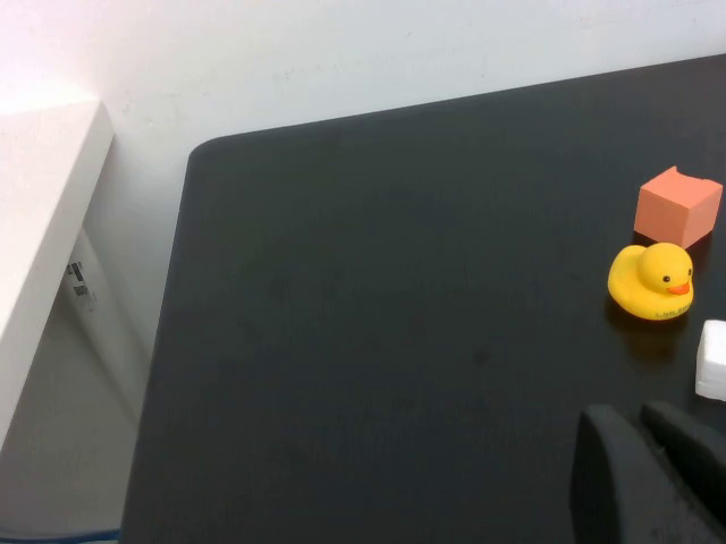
Camera distance of pixel x=39, y=163? Report lengths in inches. Return JSON. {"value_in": 23.0}
Camera distance of pixel x=349, y=103? Report lengths in inches. Return JSON. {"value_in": 26.7}
Camera distance of pixel x=708, y=189? Report lengths in inches. Return JSON. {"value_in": 17.5}
Camera distance of pixel x=330, y=118? Report lengths in inches. Return JSON. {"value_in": 27.1}
Camera distance of pixel x=583, y=334? Report lengths in inches. Return JSON. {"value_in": 16.1}
Camera distance of pixel x=607, y=107? Report lengths in inches. Return JSON. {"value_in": 24.5}
Range to pixel x=608, y=353? Report lengths in inches. Return JSON. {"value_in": 15.6}
How far do you reckon pixel x=39, y=163 is from pixel x=330, y=118? Report lengths in inches. Return JSON. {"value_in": 10.6}
